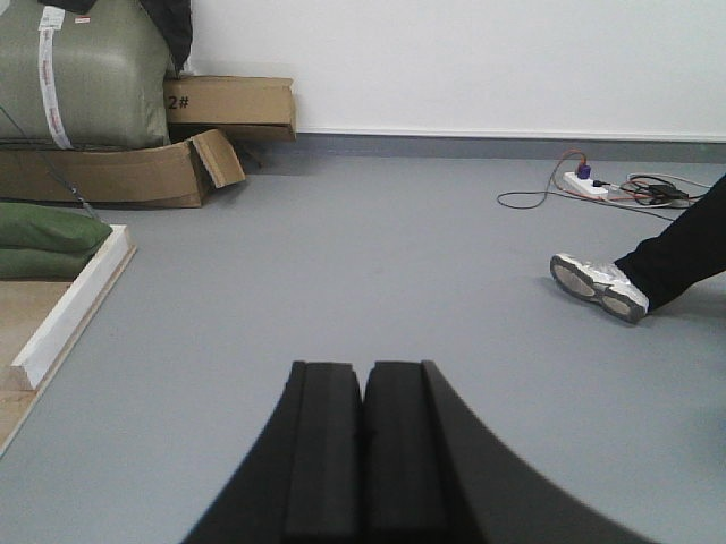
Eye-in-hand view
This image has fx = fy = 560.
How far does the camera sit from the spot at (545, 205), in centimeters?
222.4 cm
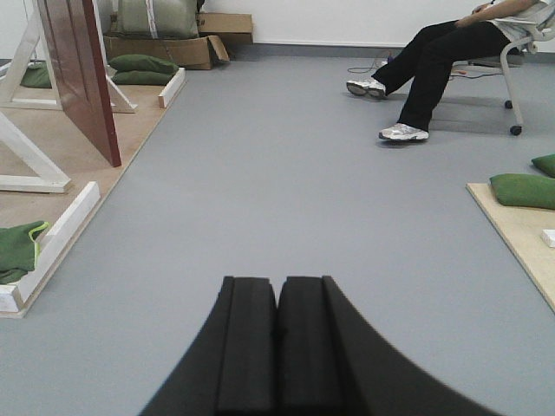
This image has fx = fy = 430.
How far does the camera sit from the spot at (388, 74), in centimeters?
292.4 cm
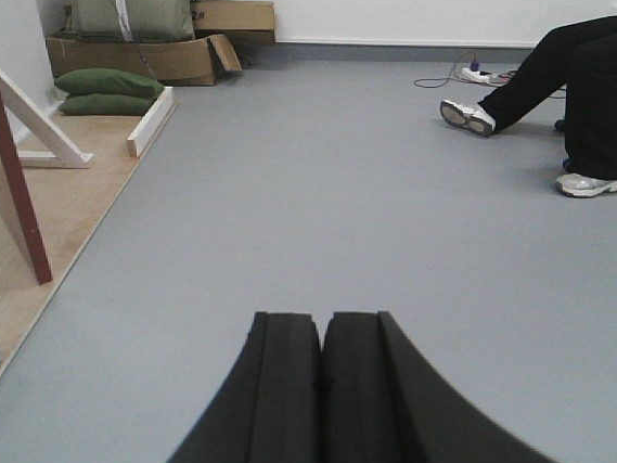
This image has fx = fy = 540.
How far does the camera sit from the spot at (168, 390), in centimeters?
124.6 cm
